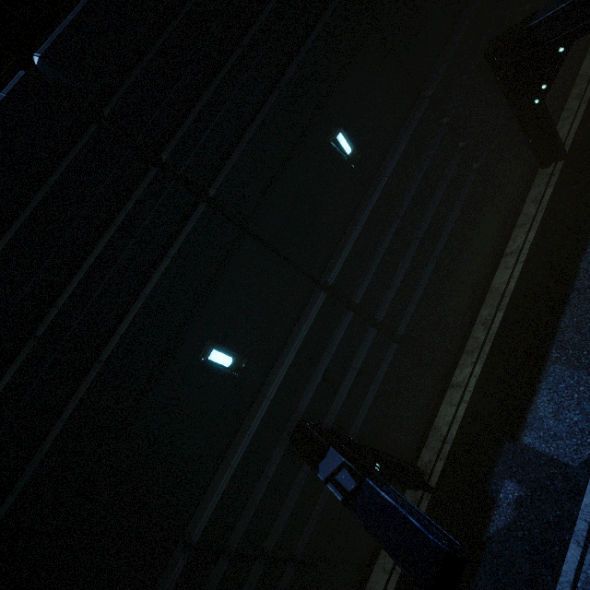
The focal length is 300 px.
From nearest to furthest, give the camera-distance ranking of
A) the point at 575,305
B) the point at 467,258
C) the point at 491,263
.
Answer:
1. the point at 575,305
2. the point at 467,258
3. the point at 491,263

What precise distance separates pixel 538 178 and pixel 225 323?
41.1 ft

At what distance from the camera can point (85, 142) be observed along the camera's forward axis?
4391 millimetres

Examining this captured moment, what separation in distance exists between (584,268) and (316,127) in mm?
8469

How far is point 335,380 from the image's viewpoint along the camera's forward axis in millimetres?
7121

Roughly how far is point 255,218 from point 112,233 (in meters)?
2.56

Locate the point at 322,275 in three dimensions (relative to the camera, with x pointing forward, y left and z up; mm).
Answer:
(7180, -662, 482)

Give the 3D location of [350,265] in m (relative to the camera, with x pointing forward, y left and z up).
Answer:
(7.05, -1.33, 0.69)

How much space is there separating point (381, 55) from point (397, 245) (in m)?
4.62

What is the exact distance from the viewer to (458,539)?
7418 mm

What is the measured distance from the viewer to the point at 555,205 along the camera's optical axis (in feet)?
32.6

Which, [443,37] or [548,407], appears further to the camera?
[443,37]

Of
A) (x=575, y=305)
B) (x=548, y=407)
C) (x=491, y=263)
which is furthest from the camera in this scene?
(x=491, y=263)

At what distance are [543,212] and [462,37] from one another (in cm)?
610

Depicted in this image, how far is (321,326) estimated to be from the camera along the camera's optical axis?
267 inches

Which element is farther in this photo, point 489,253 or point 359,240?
point 489,253

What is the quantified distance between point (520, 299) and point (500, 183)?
408cm

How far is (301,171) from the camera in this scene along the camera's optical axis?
6426 millimetres

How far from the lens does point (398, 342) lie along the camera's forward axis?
8.69 m

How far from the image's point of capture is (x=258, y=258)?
612cm

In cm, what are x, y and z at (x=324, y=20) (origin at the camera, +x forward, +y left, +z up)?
(616, -61, 573)

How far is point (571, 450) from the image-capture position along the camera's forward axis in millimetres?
6742

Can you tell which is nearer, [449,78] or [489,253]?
[449,78]
